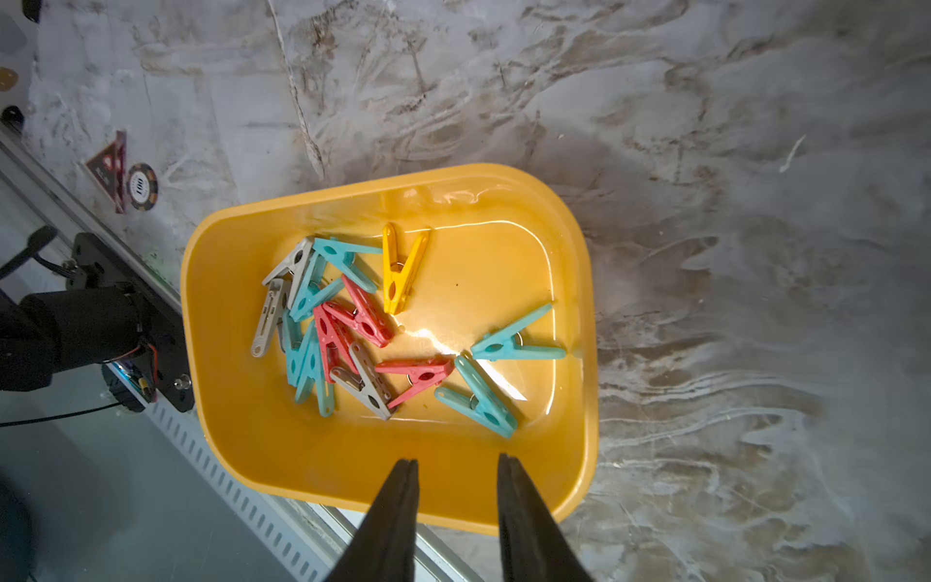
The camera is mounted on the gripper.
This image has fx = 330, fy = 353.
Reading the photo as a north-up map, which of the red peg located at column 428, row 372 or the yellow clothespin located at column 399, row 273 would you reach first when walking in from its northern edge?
the yellow clothespin
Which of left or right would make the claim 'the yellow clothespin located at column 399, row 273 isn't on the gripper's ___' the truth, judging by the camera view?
right
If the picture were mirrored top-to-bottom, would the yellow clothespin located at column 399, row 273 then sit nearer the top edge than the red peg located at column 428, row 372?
no
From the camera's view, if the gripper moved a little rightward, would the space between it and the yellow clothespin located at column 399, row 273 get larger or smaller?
larger
